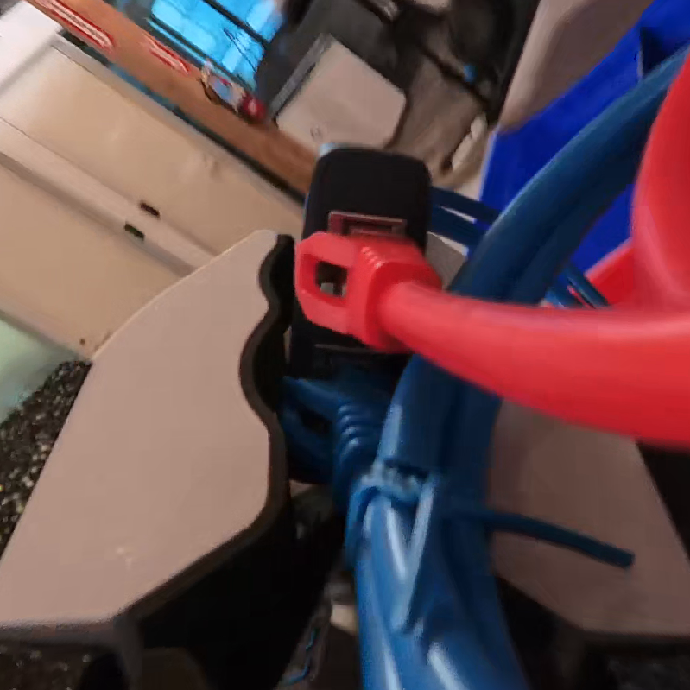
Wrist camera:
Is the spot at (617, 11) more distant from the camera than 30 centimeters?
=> No.
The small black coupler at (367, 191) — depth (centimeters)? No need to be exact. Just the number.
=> 10
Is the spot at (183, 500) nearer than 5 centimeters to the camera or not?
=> No.
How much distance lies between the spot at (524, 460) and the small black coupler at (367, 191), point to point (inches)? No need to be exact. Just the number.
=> 2
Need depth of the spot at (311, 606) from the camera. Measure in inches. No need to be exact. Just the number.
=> 3
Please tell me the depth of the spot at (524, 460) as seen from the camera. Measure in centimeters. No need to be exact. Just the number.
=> 8
